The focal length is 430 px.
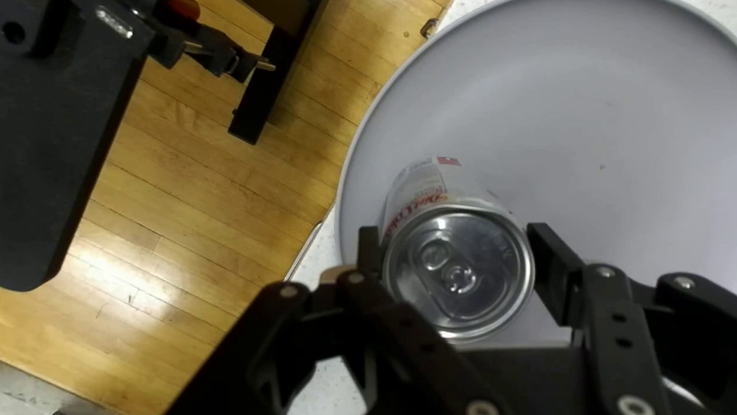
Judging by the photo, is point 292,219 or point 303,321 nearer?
point 303,321

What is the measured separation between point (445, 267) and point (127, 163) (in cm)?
118.0

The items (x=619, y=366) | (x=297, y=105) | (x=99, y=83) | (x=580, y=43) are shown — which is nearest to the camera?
(x=619, y=366)

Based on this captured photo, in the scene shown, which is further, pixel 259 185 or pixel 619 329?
pixel 259 185

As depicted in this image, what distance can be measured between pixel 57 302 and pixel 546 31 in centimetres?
144.8

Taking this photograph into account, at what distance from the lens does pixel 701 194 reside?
0.836 feet

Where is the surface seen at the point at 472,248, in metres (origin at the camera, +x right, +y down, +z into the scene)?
(0.038, 0.015, 0.156)

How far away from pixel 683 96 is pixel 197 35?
0.30 m

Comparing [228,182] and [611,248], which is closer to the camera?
[611,248]

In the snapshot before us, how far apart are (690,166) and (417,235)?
199mm

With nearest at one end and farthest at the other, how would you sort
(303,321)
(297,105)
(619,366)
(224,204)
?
(619,366) → (303,321) → (297,105) → (224,204)

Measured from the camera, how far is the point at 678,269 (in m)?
0.27

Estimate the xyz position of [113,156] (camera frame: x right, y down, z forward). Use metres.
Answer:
(-0.662, -0.132, 1.127)

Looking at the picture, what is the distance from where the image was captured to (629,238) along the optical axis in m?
0.26

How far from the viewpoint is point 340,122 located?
109.6cm

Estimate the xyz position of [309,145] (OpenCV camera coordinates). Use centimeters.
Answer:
(-15.2, -16.2, 111.2)

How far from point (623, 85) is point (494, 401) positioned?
0.767 ft

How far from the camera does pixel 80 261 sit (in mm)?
1203

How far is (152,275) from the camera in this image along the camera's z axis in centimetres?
121.4

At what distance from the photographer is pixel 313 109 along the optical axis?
3.570ft

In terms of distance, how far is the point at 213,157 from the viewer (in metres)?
1.12

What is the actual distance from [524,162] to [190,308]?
47.11 inches

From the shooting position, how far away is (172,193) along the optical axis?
115.1 centimetres
